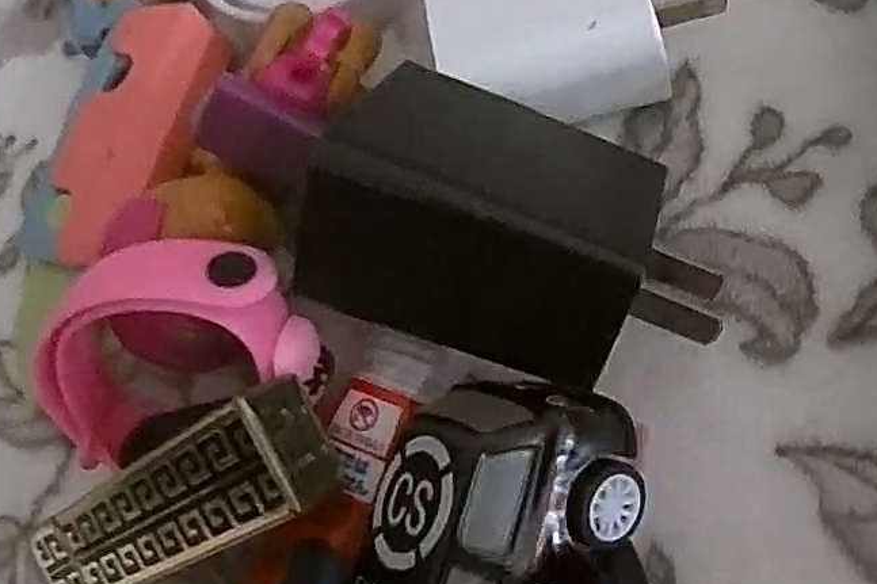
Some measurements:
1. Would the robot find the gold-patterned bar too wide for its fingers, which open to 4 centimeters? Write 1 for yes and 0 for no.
0
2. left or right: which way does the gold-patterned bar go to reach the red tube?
right
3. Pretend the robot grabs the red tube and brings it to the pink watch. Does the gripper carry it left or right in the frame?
left
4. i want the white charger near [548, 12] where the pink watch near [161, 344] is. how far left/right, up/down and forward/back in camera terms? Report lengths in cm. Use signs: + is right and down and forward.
(-7.3, 6.0, 1.1)
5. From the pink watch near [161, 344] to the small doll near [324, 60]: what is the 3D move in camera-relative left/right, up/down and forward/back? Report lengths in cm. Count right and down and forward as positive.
(3.2, -5.3, -0.6)
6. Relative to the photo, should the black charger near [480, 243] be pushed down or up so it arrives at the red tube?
down
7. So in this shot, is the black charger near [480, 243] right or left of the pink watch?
right
